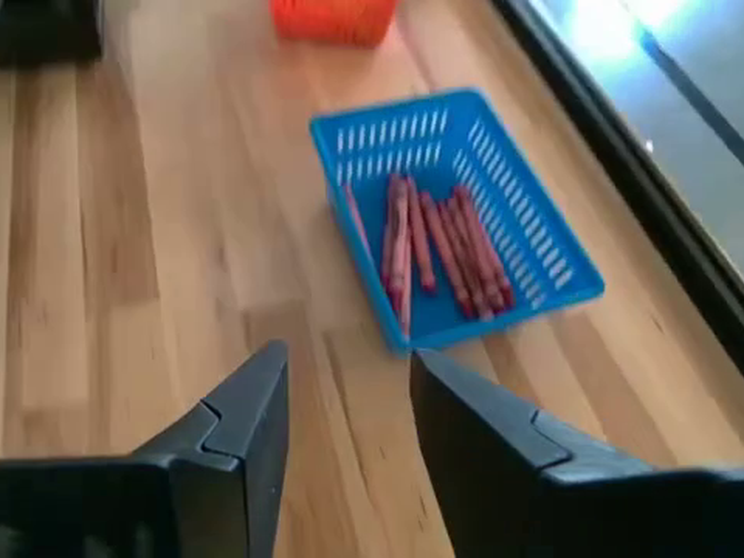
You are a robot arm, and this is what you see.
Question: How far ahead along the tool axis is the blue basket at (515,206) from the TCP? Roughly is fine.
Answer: 0.20 metres

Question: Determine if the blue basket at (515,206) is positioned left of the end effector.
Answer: nope

